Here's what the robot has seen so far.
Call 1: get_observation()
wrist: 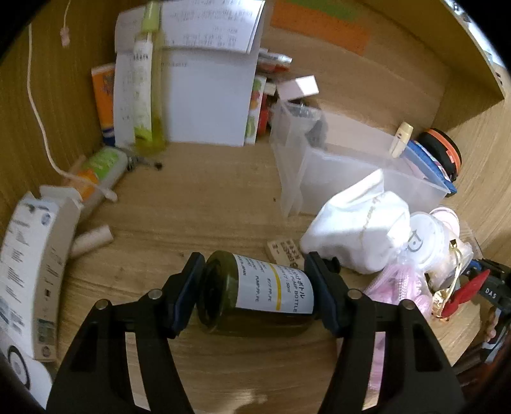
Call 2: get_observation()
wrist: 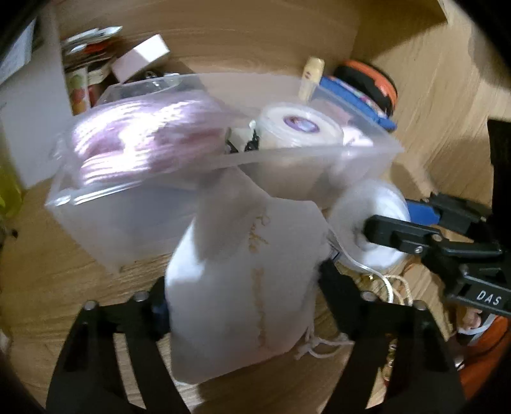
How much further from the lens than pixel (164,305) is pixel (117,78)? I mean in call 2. Roughly 8.5 cm.
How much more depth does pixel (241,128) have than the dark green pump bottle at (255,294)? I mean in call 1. 20.1 cm, approximately.
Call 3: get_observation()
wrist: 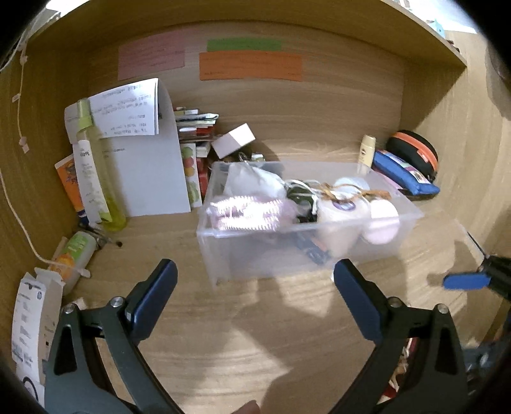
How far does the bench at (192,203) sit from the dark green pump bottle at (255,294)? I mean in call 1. Roughly 13.7 cm in a straight line.
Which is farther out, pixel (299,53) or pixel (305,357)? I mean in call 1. I think pixel (299,53).
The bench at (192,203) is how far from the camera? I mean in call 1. Approximately 18.8 cm.
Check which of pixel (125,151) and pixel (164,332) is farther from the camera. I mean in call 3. Pixel (125,151), I'd say.
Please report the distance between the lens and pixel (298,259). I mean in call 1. 14.9 cm or so.
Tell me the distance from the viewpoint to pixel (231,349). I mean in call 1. Estimated at 10.1 cm.
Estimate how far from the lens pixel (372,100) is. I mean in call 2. 30.1 cm, roughly.
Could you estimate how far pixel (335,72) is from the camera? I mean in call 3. Close to 33.6 cm.
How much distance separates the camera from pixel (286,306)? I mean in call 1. About 7.6 cm from the camera.
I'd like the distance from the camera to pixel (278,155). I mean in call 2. Somewhere near 9.0 cm.
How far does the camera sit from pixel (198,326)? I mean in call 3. Roughly 15.4 cm from the viewpoint.
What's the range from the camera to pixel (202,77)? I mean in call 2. That's 17.2 cm.
